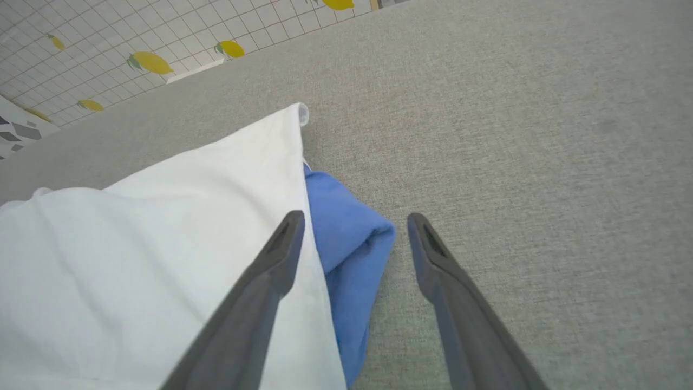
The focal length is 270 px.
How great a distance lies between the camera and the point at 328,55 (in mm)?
242

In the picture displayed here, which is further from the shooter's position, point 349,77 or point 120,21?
point 120,21

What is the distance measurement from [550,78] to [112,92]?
1.211 meters

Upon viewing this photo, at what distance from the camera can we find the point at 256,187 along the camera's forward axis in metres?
0.171

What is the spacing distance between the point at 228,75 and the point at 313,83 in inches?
4.69

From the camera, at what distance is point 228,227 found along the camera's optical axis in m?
0.169

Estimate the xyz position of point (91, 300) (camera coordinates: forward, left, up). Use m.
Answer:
(0.165, 0.166, -0.069)

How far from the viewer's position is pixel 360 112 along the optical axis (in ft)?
0.617

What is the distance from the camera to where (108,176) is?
0.246 m

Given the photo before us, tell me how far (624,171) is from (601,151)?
1.4 cm

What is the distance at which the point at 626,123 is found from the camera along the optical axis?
136 millimetres

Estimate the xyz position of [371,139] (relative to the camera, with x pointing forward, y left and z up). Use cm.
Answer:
(17.3, -1.6, 3.6)

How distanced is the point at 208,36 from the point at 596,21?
87.3 centimetres

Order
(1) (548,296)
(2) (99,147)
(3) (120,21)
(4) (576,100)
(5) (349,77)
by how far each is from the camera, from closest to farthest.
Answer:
(1) (548,296) → (4) (576,100) → (5) (349,77) → (2) (99,147) → (3) (120,21)

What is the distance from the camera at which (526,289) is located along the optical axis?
0.117 metres

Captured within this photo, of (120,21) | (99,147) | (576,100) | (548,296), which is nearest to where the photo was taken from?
(548,296)

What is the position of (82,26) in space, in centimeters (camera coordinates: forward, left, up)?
(68.9, 73.6, 46.8)

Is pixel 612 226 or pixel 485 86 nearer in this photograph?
pixel 612 226

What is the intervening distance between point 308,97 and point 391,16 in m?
0.123

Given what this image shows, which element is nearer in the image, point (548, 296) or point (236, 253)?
point (548, 296)

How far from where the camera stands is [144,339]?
0.153m

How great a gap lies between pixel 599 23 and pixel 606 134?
98mm

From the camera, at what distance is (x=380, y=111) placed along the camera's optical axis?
183 millimetres
